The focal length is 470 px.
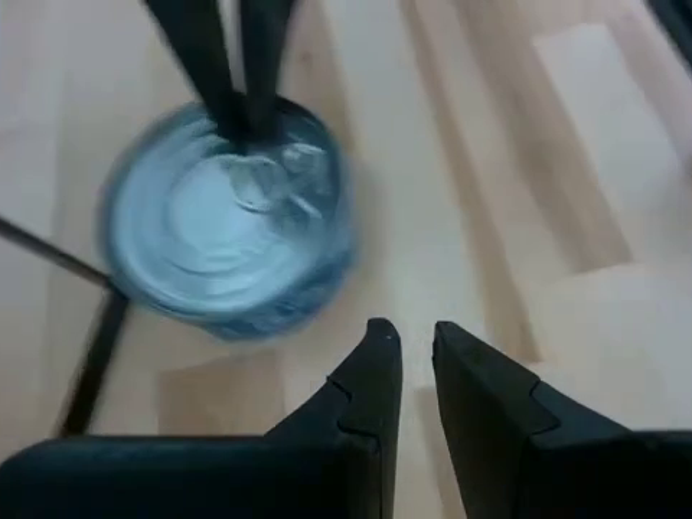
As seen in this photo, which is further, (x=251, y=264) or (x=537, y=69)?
(x=537, y=69)

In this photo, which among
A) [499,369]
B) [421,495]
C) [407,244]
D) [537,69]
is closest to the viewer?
[499,369]

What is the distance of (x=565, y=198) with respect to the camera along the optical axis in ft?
0.568

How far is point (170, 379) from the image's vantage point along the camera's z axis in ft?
0.563

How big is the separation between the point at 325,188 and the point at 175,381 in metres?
0.088

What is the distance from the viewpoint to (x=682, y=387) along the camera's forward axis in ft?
0.466

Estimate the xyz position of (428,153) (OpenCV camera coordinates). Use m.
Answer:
(0.034, -0.043, 0.190)

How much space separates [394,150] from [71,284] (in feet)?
0.466

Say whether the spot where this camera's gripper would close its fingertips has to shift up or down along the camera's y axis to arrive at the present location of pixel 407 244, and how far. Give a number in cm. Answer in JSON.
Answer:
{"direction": "up", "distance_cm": 2.6}

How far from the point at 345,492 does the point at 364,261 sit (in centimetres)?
14.2

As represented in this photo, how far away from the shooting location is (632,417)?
0.141 metres

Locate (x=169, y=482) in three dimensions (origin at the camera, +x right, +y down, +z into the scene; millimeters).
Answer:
(-14, 17, 37)

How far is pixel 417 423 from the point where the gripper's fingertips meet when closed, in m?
0.055

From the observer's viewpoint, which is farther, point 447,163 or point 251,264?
point 447,163

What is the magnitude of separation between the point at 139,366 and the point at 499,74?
188mm

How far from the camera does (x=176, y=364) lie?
0.173 meters

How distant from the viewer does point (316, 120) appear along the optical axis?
6.39 inches

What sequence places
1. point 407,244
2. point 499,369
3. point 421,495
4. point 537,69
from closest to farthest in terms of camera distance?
point 499,369 → point 421,495 → point 407,244 → point 537,69

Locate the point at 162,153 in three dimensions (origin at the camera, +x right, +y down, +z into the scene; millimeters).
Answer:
(-64, -37, 166)

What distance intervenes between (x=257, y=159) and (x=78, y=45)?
0.158 m

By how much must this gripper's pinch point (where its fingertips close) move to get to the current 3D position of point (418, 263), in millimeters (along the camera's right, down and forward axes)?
(11, -19, 64)

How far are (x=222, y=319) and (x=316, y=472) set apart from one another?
11.9cm

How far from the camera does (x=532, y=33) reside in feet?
0.674

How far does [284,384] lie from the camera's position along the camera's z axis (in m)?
0.164

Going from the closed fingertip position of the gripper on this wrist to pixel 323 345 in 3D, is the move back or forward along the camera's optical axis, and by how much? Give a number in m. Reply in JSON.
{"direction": "forward", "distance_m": 0.058}

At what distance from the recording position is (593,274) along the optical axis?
6.31 inches
